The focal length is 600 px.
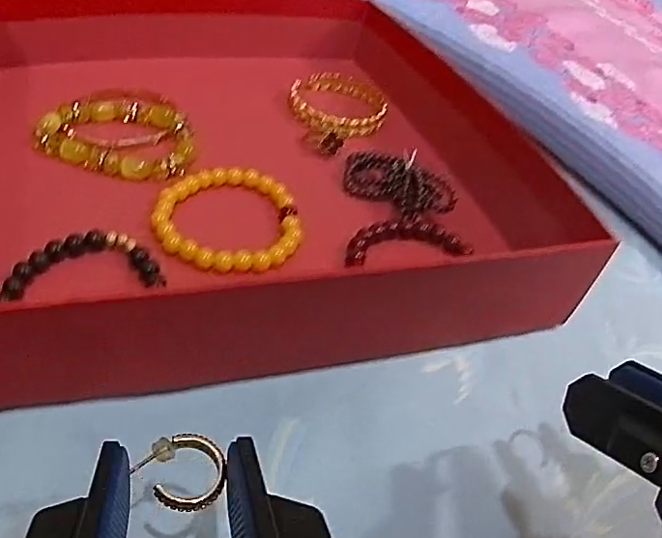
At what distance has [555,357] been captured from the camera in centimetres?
24.0

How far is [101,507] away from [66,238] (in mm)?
147

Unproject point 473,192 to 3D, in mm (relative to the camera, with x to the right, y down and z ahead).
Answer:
(75, -39, 302)

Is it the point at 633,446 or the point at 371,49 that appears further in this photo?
the point at 371,49

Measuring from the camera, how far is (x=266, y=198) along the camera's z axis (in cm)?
26.2

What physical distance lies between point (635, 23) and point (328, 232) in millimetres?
613

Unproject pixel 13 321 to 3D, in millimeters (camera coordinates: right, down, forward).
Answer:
(-78, 13, 132)

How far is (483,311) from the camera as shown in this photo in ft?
0.70

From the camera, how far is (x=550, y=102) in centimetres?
35.3

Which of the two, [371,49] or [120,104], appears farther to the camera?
[371,49]

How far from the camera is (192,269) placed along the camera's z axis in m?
0.22

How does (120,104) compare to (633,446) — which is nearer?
(633,446)

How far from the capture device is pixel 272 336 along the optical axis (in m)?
0.18

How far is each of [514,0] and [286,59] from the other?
26.4cm

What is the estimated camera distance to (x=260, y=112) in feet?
1.04

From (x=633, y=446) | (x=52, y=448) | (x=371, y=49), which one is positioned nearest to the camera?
(x=633, y=446)

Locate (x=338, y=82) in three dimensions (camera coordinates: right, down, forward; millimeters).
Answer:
(8, -114, 355)

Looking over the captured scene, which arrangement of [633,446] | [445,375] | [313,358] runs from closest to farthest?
[633,446]
[313,358]
[445,375]

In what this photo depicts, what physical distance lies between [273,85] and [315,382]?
8.15 inches

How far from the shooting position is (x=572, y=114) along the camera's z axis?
34.7 cm

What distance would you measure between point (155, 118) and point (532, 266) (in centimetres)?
19.1

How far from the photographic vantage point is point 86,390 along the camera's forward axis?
16.5 cm
